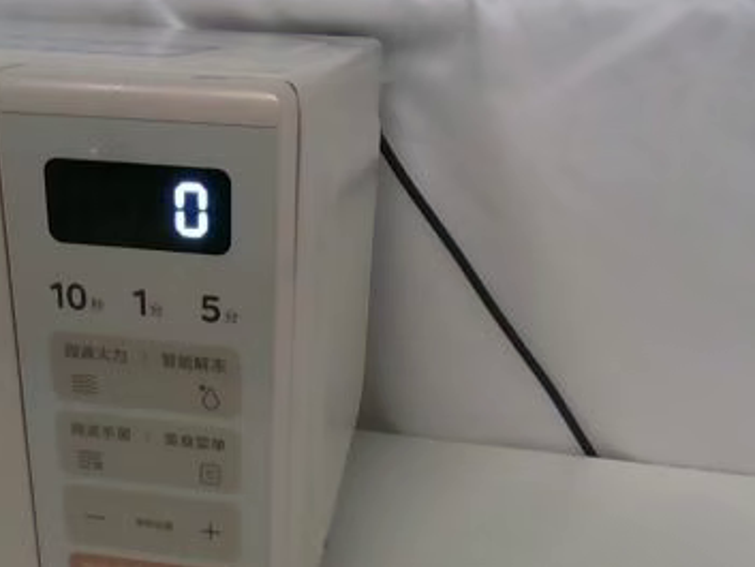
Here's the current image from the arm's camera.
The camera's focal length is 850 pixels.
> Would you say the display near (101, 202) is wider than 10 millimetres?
Yes.
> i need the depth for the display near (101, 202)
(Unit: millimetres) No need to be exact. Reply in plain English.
Depth: 232 millimetres.
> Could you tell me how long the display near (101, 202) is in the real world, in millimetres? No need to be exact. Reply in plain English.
My estimate is 51 millimetres.
